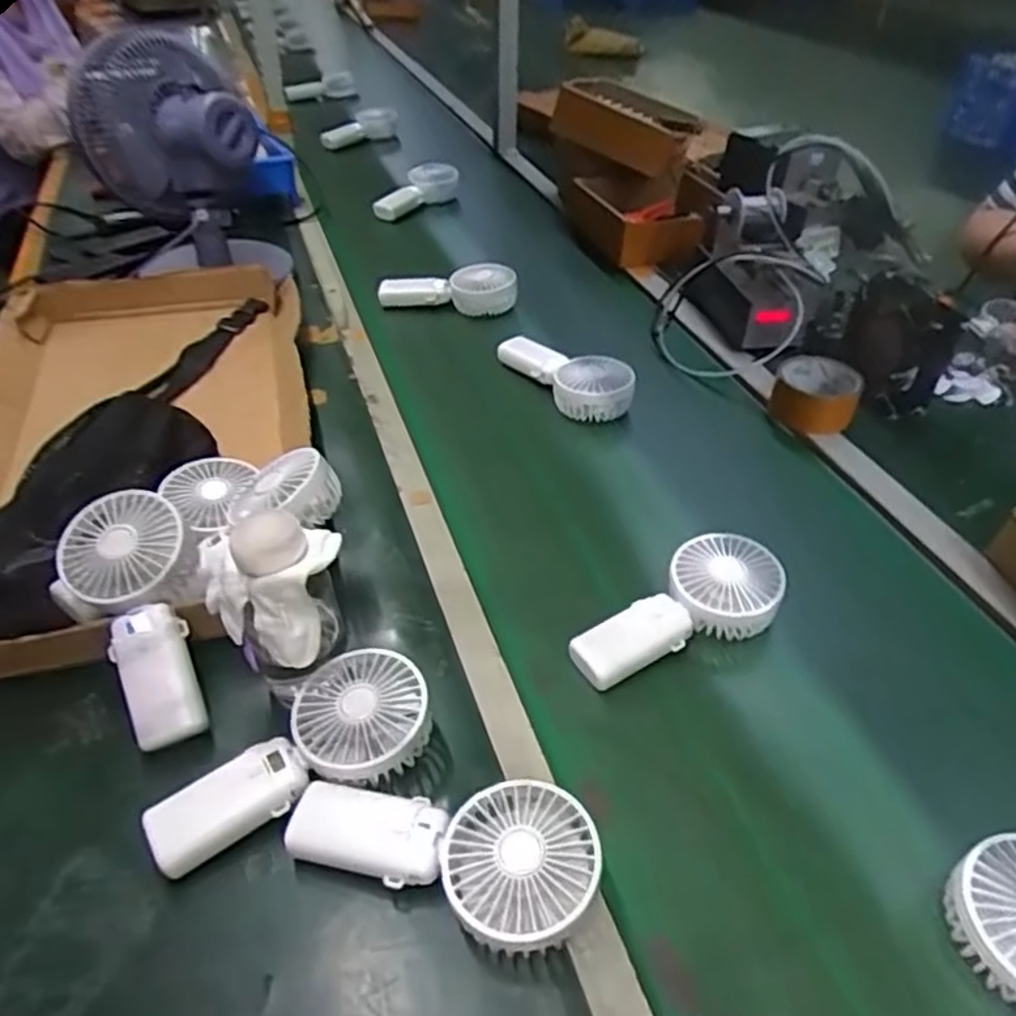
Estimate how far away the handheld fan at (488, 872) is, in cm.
45.0
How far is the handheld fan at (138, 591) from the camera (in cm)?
54.8
